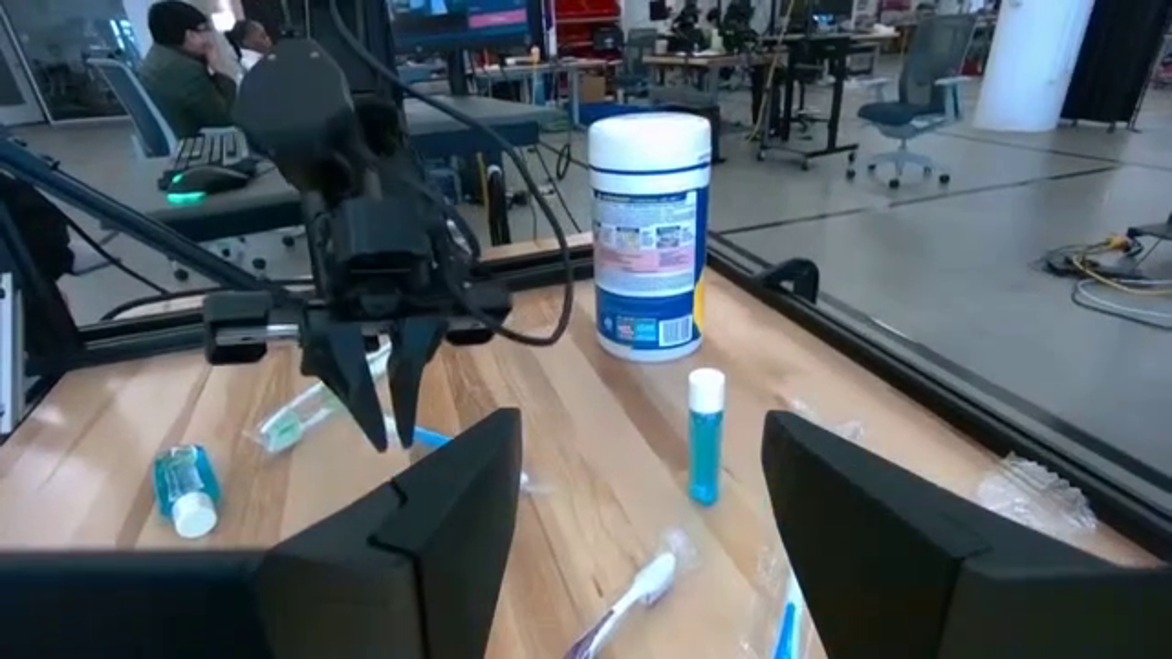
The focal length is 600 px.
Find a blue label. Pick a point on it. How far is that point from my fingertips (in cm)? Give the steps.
Where the fingertips would meet: at (643, 433), depth ≈ 10.9 cm
Blue label: at (649, 231), depth ≈ 50.7 cm
Forward = object depth - fingertip depth = 50.7 - 10.9 = 39.8 cm
Right of the fingertips ≈ 4.3 cm
Down from the fingertips ≈ -10.3 cm
Distance = √(forward² + right² + down²) = √(39.8² + 4.3² + (-10.3)²) = 41.3 cm
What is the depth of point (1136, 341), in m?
2.282
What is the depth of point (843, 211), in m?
3.847
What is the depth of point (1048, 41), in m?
4.864
